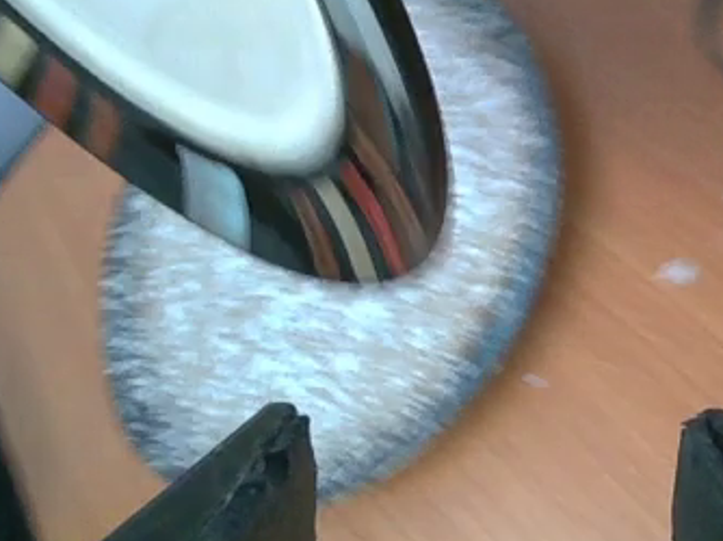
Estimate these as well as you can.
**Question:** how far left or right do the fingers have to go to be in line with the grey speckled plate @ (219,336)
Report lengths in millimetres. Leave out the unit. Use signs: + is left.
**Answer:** 137

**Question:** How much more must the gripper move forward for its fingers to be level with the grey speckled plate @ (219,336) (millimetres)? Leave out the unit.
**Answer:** 256

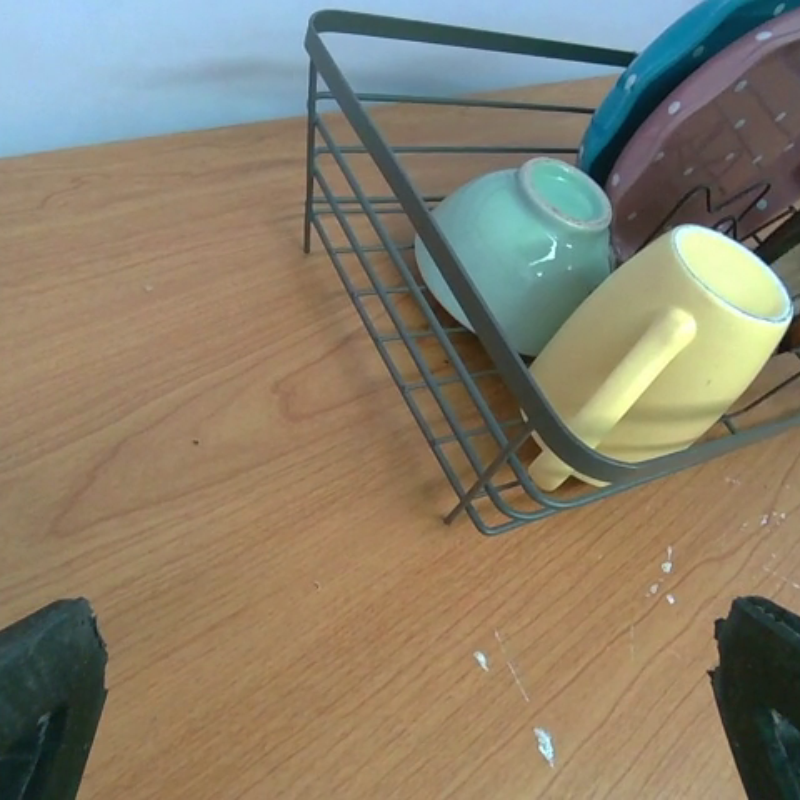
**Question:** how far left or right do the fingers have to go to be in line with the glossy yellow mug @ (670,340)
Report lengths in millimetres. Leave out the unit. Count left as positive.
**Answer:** -99

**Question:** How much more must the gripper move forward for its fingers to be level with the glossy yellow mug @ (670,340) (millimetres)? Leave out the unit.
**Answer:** 159

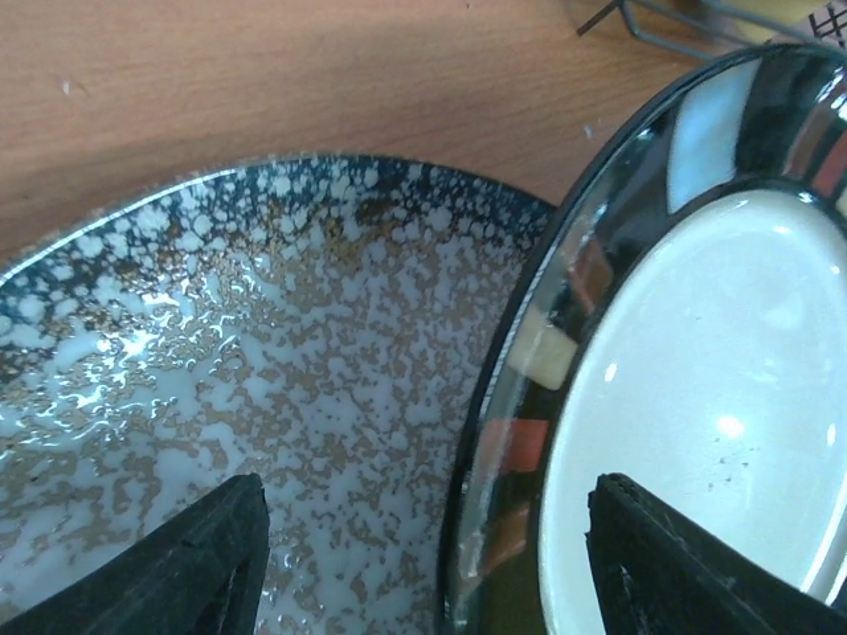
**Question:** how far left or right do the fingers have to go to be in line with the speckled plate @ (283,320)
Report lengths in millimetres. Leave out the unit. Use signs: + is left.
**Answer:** 33

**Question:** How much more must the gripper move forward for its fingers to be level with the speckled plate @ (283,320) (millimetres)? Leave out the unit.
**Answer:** 36

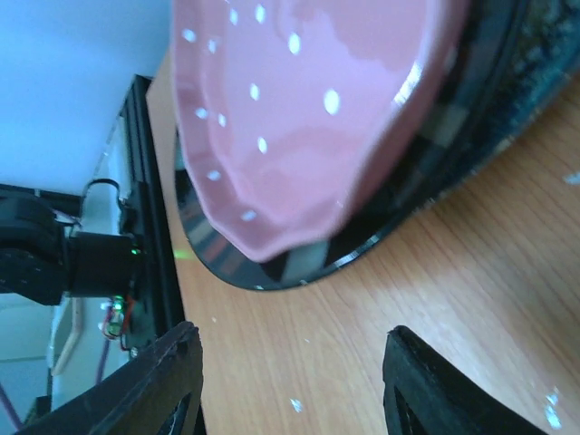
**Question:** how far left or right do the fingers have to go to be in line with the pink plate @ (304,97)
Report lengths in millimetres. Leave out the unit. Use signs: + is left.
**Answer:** -3

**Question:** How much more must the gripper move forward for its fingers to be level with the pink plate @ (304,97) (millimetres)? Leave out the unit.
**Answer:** 70

